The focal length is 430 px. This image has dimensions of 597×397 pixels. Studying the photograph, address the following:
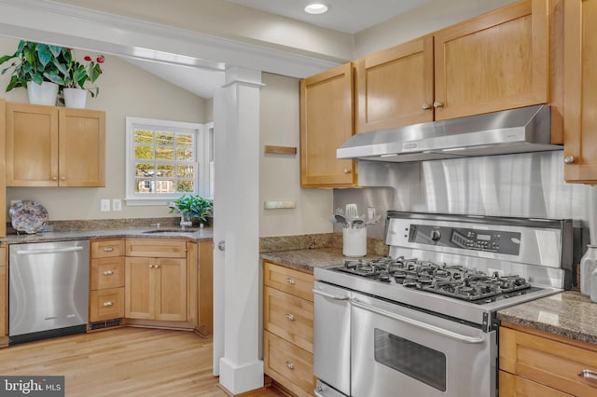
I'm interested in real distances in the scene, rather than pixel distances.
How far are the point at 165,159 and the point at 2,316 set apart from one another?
2204 millimetres

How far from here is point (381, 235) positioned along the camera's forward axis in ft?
9.37

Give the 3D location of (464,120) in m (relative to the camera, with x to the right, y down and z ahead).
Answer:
(0.75, -0.35, 1.97)

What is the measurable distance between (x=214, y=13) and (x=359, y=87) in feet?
3.06

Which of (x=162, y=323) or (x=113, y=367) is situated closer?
(x=113, y=367)

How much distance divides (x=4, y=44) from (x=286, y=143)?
3.08 meters

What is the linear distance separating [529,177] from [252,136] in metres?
1.59

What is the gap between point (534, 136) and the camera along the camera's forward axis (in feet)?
5.41

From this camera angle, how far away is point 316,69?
2.91 meters

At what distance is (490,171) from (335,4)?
1.28 meters

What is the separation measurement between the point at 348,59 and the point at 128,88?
107 inches

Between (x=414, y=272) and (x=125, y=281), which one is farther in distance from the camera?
(x=125, y=281)

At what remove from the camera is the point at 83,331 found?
12.9ft

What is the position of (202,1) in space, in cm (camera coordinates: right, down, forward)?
(-53, -110, 242)

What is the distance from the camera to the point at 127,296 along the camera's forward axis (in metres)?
4.05

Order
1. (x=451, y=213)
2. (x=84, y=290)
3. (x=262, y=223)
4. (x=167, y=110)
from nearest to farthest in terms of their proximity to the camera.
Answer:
(x=451, y=213) → (x=262, y=223) → (x=84, y=290) → (x=167, y=110)

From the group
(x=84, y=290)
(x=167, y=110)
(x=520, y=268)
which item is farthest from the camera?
(x=167, y=110)

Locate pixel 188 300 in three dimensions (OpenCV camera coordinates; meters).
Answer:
(-1.00, 0.93, 3.95)

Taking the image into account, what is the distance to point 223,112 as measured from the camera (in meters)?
2.94

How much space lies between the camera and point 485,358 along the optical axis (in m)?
1.52

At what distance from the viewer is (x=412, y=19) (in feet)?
8.44

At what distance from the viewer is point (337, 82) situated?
2715 mm

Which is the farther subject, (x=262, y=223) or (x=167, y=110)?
(x=167, y=110)
